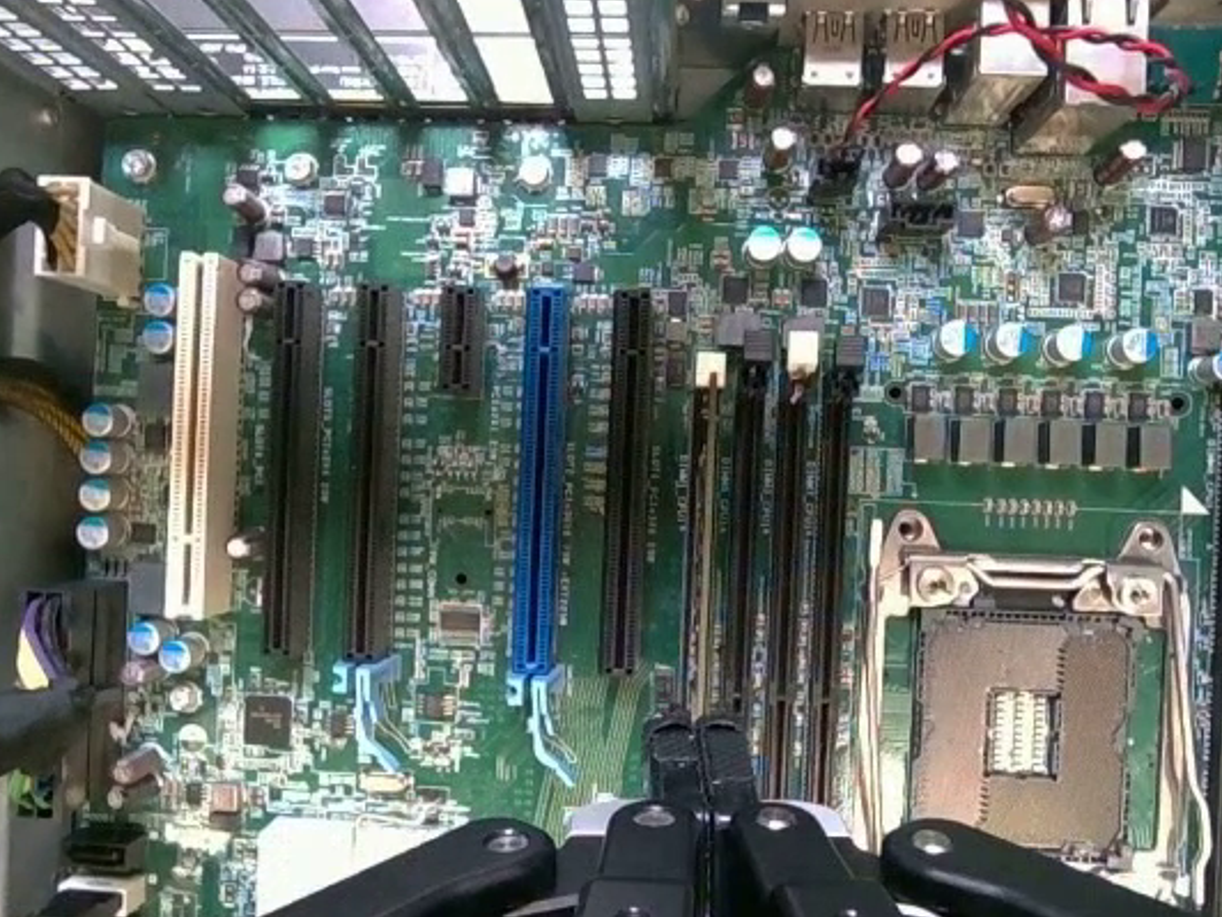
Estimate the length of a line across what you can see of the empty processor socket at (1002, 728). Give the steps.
Physical span ~ 4.7 cm
Edge pixels: (922, 723), (1124, 736)
Span in the image = sqrt((1124 - 922)**2 + (736 - 723)**2) = 202 px
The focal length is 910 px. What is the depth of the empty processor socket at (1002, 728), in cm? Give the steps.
Distance = focal length * physical span / span in the image = 910 * 4.7 / 202 = 21.2 cm
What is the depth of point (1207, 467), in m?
0.211
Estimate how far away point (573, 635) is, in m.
0.220
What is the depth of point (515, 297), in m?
0.220
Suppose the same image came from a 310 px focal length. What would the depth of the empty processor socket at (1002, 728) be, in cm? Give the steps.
Distance = focal length * physical span / span in the image = 310 * 4.7 / 202 = 7.2 cm
